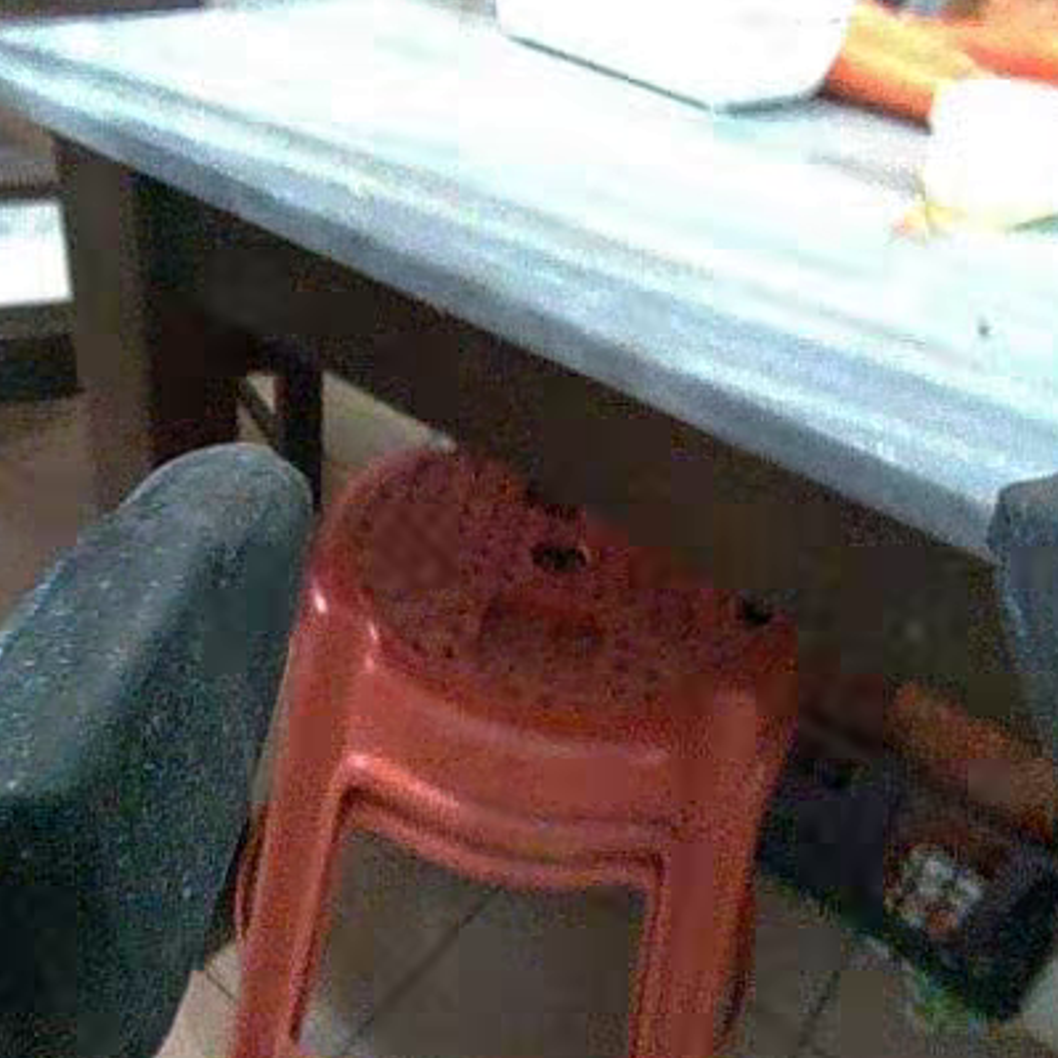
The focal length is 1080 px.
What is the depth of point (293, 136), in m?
0.441
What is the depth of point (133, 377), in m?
0.568
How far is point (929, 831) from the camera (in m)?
0.909
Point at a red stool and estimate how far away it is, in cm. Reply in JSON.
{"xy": [523, 701], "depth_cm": 55.0}
